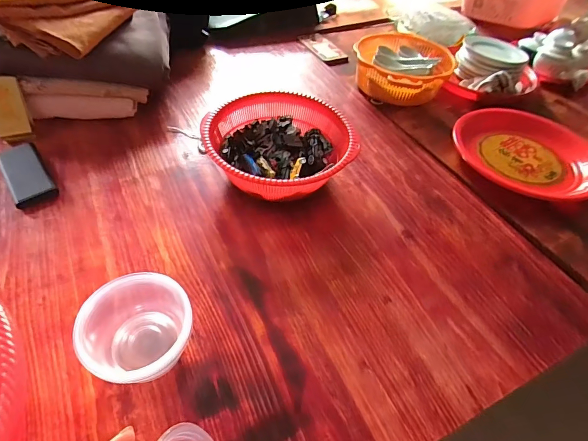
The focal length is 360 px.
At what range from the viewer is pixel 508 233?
23.66 inches

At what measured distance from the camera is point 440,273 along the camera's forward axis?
21.25 inches

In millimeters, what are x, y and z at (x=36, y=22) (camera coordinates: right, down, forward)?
(-438, -337, 589)

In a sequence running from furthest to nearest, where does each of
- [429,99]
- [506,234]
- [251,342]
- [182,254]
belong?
[429,99]
[506,234]
[182,254]
[251,342]

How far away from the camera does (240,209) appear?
0.587 metres

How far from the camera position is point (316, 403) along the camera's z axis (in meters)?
0.409

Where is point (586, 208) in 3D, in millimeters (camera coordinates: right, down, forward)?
(487, -20, 645)

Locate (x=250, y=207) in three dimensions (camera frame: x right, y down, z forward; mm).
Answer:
(-73, -22, 595)

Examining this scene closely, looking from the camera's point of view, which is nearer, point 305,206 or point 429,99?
point 305,206

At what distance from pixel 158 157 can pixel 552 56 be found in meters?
0.950

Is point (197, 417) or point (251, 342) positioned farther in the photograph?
point (251, 342)

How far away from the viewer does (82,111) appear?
69.2 cm

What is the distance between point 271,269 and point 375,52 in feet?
1.982

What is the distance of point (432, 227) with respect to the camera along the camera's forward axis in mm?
596

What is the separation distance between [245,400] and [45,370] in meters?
0.229

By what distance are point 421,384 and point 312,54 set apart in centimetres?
79.6

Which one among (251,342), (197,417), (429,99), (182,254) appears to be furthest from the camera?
(429,99)

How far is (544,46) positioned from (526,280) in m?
0.700

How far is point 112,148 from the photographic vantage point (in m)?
0.654

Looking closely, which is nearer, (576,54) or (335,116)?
(335,116)

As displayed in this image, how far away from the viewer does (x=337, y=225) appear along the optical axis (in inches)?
22.82

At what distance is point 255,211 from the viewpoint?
1.929ft

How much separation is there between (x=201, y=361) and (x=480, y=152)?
63.1cm
